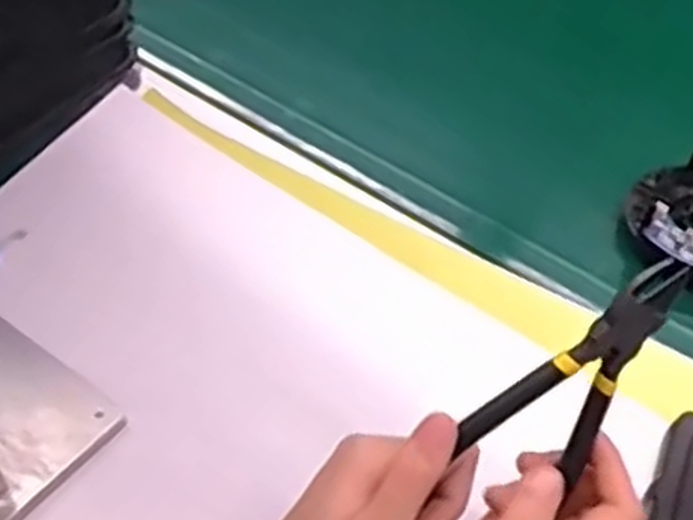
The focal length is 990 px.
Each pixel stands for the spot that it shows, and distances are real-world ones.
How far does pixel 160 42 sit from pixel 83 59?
64mm

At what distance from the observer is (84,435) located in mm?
517

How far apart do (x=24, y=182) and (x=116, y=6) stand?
13.9cm

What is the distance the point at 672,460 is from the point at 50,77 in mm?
453

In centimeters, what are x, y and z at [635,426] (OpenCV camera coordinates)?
(15.4, 8.9, 52.4)

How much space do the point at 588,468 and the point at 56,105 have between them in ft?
1.440

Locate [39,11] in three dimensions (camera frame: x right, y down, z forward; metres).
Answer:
(-0.189, -0.154, 0.624)

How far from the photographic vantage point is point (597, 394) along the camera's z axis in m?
0.400

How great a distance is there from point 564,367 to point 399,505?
0.084 meters

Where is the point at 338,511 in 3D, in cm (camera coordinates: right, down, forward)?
(-0.3, 9.8, 39.0)

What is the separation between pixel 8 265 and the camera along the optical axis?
0.595m

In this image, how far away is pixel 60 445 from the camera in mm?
517

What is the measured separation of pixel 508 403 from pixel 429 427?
0.110 feet

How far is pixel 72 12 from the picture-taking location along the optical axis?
2.119 feet

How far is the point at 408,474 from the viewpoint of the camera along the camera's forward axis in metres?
0.386

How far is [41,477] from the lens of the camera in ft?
1.671

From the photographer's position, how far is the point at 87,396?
0.532 metres

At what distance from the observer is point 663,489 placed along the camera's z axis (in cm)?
49.2
